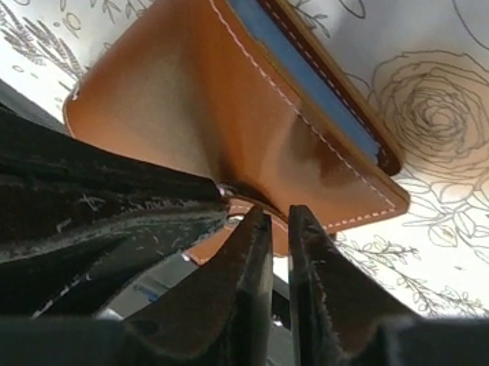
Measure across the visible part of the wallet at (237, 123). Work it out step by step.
Actual size ≈ 7.8 cm
Endpoints: (136, 20), (341, 229)
Size in pixels = √((341 − 136)² + (229 − 20)²) = 293 px
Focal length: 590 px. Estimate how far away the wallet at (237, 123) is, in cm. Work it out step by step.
Distance from the camera = focal length × actual size ÷ size in pixels = 590 × 7.8 ÷ 293 = 15.7 cm
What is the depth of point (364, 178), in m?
0.144
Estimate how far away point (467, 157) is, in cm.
14.3
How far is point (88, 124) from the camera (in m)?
0.186
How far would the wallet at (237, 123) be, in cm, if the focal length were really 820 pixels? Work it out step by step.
Distance from the camera = focal length × actual size ÷ size in pixels = 820 × 7.8 ÷ 293 = 21.8 cm
